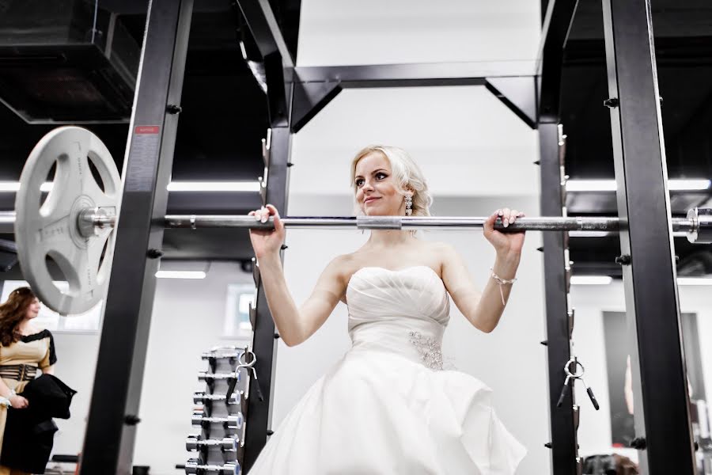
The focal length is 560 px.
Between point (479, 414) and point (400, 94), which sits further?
point (400, 94)

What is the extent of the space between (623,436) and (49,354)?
27.5 feet

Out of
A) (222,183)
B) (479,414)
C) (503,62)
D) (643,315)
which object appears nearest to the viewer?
(643,315)

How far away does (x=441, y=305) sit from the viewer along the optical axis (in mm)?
2070

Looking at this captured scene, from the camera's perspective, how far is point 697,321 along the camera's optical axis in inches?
344

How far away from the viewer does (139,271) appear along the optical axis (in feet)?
4.80

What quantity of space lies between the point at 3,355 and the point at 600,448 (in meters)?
7.72

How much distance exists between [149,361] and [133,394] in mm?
10748

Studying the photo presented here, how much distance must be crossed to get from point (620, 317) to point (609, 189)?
3156mm

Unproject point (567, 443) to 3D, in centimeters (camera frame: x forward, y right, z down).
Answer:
(246, 93, 91)

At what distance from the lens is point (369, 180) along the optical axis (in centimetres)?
231

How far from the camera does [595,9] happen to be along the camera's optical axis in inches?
147

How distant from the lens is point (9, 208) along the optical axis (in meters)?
8.53

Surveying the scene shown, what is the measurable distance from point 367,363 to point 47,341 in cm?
352

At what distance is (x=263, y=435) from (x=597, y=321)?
27.1 ft

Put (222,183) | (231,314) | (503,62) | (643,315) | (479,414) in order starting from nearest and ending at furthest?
(643,315), (479,414), (503,62), (222,183), (231,314)

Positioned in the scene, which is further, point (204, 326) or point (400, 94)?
point (204, 326)

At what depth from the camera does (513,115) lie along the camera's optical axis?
10.8 ft

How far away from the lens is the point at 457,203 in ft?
10.4

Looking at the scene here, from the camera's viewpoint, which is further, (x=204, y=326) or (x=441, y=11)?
(x=204, y=326)

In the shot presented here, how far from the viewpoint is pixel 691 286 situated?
913 centimetres

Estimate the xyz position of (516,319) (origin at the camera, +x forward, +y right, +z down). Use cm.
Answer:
(302, 87, 44)

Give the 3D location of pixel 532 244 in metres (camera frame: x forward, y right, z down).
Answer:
(3.05, 0.96, 0.04)
